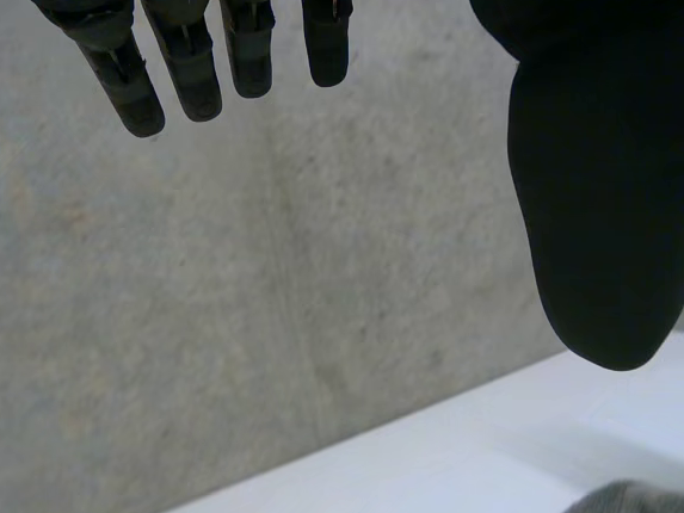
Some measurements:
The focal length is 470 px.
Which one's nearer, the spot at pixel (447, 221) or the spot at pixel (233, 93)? the spot at pixel (233, 93)
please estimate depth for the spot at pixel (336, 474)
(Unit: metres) 0.630 metres
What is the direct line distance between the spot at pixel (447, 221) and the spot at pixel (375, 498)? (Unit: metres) 0.435 metres
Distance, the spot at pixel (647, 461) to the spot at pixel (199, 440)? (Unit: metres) 0.557 metres
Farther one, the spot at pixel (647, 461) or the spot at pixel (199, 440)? the spot at pixel (199, 440)
